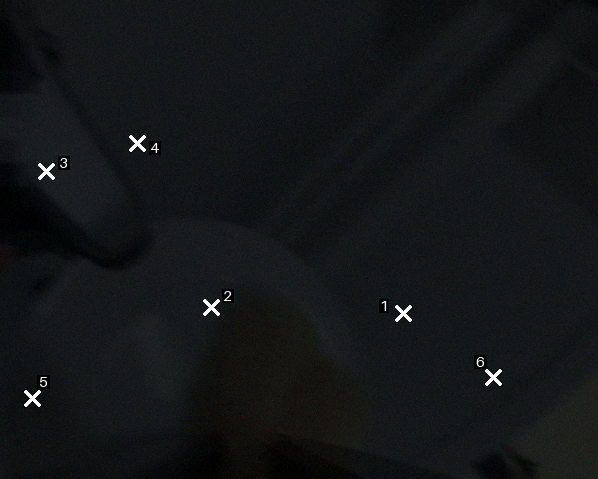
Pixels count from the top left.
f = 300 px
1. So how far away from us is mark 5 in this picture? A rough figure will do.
approximately 6 cm
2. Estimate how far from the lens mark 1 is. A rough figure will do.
approximately 79 cm
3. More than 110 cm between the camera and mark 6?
no
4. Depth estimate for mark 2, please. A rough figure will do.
approximately 11 cm
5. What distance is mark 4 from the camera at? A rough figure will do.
approximately 70 cm
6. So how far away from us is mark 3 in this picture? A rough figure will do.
approximately 7 cm
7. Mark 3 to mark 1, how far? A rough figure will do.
approximately 83 cm
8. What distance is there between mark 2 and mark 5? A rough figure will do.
approximately 7 cm
